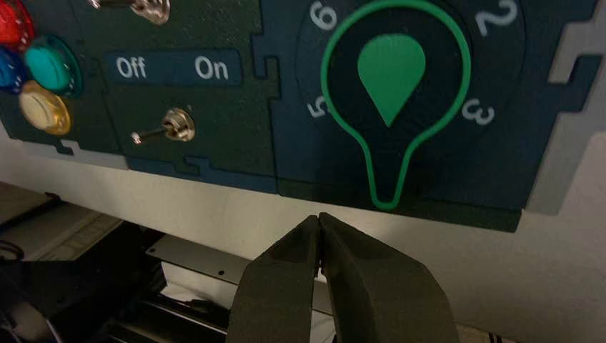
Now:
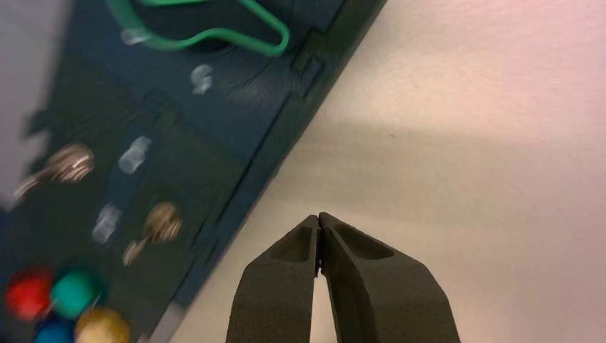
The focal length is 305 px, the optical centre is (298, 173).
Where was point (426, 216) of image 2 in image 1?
out of view
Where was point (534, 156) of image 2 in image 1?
out of view
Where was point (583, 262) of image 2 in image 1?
out of view
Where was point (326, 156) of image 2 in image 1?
out of view
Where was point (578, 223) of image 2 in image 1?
out of view
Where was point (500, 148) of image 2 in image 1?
out of view
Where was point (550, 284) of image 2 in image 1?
out of view
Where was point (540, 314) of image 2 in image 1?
out of view
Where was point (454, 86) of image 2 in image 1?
out of view
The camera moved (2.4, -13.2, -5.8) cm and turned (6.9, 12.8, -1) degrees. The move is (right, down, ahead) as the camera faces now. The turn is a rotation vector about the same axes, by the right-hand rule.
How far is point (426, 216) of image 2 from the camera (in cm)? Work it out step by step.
In image 1: out of view, so can't triangulate
Estimated depth ≈ 21.6 cm
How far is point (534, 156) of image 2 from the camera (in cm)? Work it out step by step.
In image 1: out of view, so can't triangulate
Estimated depth ≈ 19.1 cm
